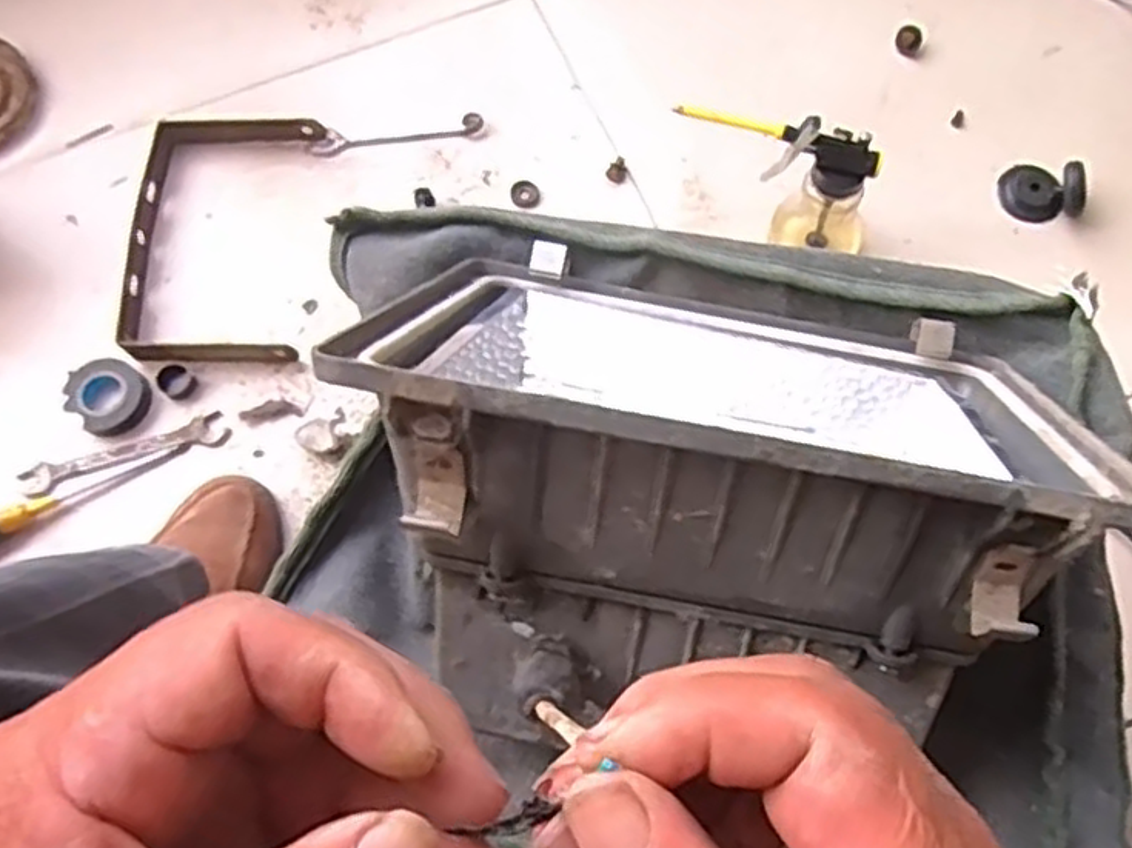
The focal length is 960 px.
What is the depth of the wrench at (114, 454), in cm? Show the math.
Edges: (19, 491), (229, 428)
True size parallel to the image plane ≈ 17.3 cm
Size in pixels = sqrt((229 - 19)^2 + (491 - 428)^2) = 219 px
Distance from the camera = focal length * true size / size in pixels = 960 * 17.3 / 219 = 75.8 cm
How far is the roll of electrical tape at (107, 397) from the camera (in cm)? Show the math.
Edges: (62, 392), (152, 392)
True size parallel to the image plane ≈ 7.1 cm
Size in pixels = 152 - 62 = 90 px
Distance from the camera = focal length * true size / size in pixels = 960 * 7.1 / 90 = 75.7 cm
